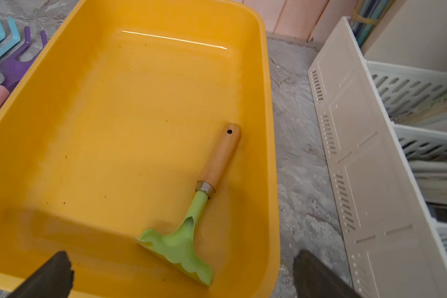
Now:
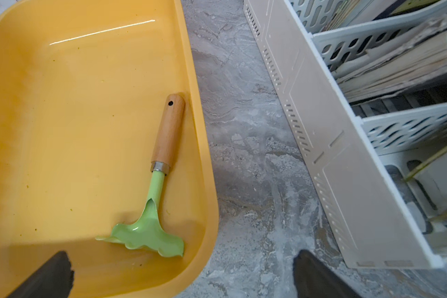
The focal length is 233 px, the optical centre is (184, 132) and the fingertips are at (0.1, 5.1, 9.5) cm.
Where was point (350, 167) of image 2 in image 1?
[411, 263]
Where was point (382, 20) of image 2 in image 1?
out of view
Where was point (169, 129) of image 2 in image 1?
[223, 156]
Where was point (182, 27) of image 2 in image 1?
[266, 70]
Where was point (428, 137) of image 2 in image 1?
out of view
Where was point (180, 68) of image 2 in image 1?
[240, 102]
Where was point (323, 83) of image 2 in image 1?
[398, 172]
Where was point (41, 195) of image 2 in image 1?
[77, 171]
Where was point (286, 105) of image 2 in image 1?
[336, 176]
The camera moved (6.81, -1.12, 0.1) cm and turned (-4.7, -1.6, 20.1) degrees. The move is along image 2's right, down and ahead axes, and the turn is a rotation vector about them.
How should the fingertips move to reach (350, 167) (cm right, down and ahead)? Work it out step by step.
Same point in image 1: (411, 263)
Lens distortion: small
Corrected for the turn = (411, 263) rotated by (4.7, 1.6, -20.1) degrees = (446, 157)
Parallax in x = 446 − 350 = 96 px
Pixels from centre = 446 − 184 = 262 px
Depth = (focal length × move right − pixels from centre × move ahead) ÷ parallax = (233 × 6.81 − 262 × 0.1) ÷ 96 = (1586.73 − 26.2) ÷ 96 = 1560.53 ÷ 96 = 16.3 cm
Right of the camera ≈ 11.8 cm
Down from the camera ≈ 2.3 cm
From the fingertips = (right, down, depth) − fingertips = (11.8, 2.3, 16.3) − (0.1, 5.1, 9.5) = (11.7, -2.8, 6.8) cm
Between the fingers? no
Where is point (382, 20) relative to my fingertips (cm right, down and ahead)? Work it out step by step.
Same point in image 1: out of view, so can't triangulate
Estimated depth ≈ 19.2 cm
Right of the camera ≈ 16.5 cm
Down from the camera ≈ -8.6 cm
From the fingertips = (right, down, depth) − fingertips = (16.5, -8.6, 19.2) − (0.1, 5.1, 9.5) = (16.4, -13.7, 9.7) cm
Between the fingers? no
